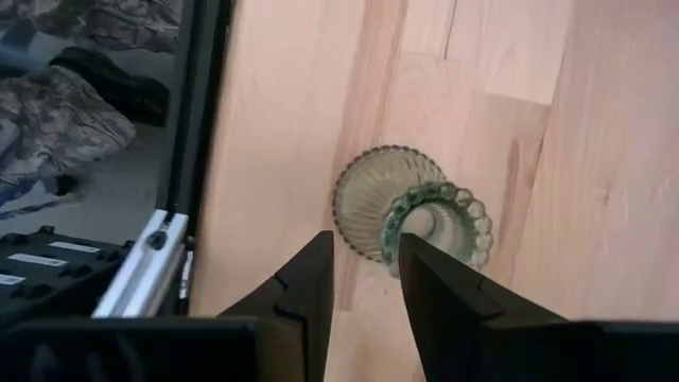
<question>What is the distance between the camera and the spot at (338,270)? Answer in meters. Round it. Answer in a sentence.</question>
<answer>The spot at (338,270) lies at roughly 0.20 meters from the camera.</answer>
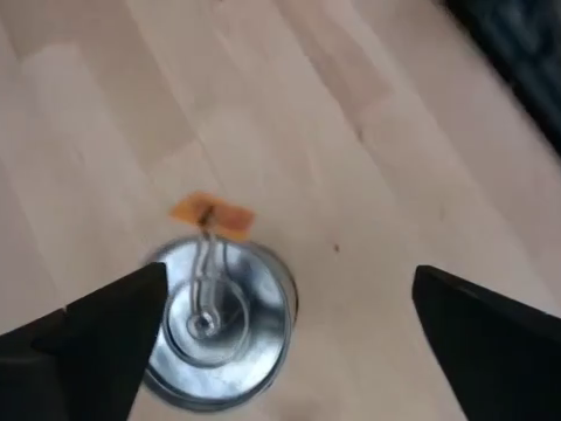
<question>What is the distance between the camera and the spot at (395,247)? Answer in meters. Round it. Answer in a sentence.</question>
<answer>The spot at (395,247) lies at roughly 0.24 meters from the camera.</answer>
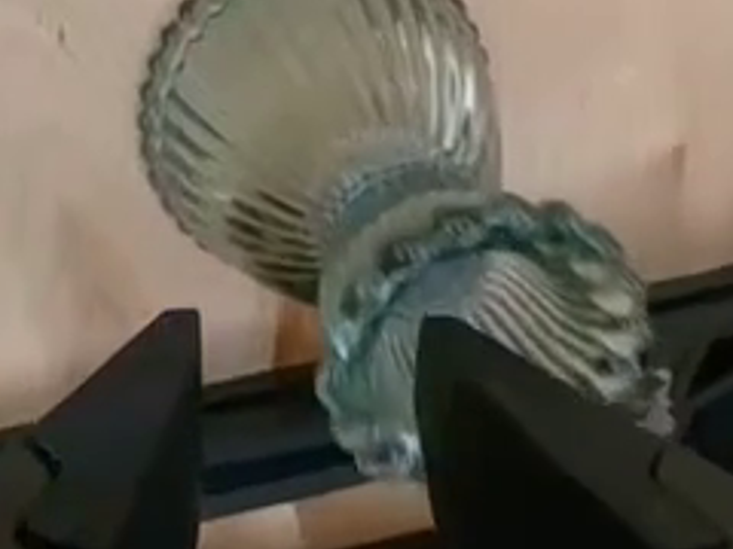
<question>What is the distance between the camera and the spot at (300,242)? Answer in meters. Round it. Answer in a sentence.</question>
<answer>The spot at (300,242) lies at roughly 0.16 meters from the camera.</answer>
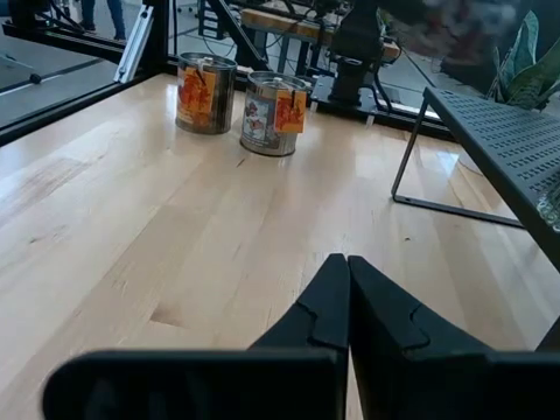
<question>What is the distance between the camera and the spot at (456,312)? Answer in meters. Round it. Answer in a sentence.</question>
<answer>The spot at (456,312) lies at roughly 0.31 meters from the camera.</answer>
